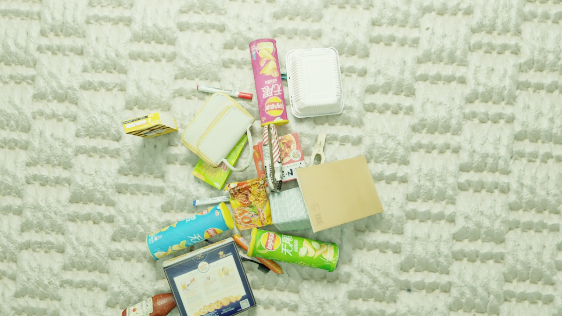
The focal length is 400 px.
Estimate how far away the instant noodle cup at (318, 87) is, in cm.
99.5
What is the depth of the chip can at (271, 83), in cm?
100.3
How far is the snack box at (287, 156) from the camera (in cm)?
101.1
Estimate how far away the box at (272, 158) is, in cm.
95.7
